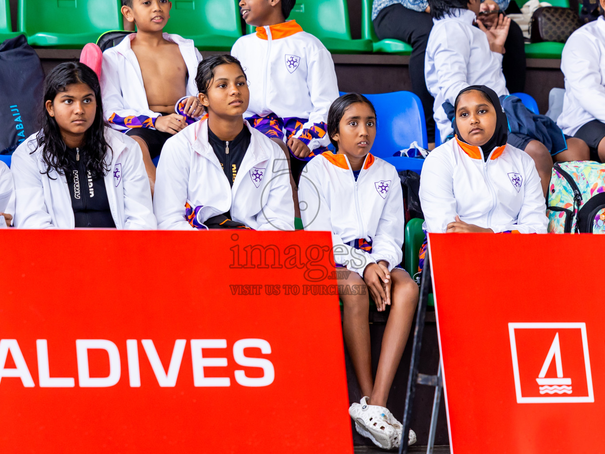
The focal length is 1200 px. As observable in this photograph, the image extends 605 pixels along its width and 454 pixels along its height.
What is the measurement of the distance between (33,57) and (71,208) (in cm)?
202

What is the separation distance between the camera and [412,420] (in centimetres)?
439

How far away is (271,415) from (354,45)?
16.9ft

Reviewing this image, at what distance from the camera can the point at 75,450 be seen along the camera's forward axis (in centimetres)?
292

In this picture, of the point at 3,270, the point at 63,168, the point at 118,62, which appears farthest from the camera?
the point at 118,62

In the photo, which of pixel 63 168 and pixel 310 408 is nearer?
pixel 310 408

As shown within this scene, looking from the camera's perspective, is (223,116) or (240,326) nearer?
(240,326)

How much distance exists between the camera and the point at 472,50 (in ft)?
23.7

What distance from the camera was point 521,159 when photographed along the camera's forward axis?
563 centimetres

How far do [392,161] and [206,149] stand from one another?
6.17 ft

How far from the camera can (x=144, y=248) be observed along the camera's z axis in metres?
3.24

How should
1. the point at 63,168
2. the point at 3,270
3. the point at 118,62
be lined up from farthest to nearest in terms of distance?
the point at 118,62 > the point at 63,168 > the point at 3,270

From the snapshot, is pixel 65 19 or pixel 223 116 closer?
pixel 223 116

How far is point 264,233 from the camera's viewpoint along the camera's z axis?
11.0 feet

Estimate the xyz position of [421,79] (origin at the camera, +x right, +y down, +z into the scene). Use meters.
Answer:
(0.75, -0.93, 7.54)

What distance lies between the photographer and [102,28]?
7.85m

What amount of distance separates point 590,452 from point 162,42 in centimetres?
398

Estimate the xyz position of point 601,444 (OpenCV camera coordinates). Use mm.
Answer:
(836, 610, 3351)

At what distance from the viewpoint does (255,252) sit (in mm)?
3335

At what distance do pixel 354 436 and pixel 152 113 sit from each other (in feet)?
7.91

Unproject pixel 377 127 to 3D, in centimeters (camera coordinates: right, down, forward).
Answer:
(44, -59, 702)

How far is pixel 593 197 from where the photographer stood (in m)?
5.61

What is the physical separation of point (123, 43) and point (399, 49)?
2210 millimetres
